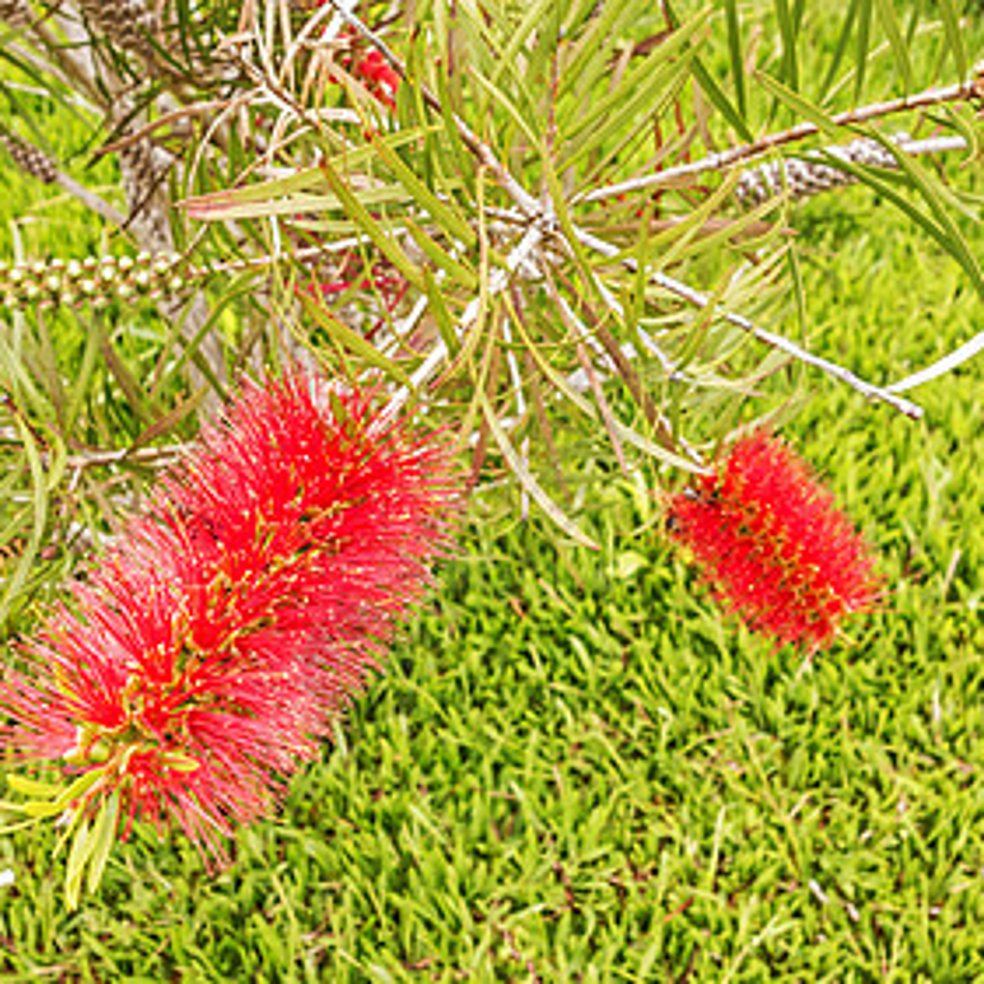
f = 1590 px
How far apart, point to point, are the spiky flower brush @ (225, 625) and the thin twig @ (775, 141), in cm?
I get 15.9 centimeters.
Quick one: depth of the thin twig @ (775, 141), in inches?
13.8 inches, roughly.
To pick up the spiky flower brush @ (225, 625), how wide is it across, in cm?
Around 6.3 centimeters, I'd say.
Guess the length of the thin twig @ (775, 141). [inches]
3.7 inches end to end.
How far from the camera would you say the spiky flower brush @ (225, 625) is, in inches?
Close to 13.0 inches.
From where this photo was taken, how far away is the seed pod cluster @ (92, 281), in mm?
It's 373 millimeters away.
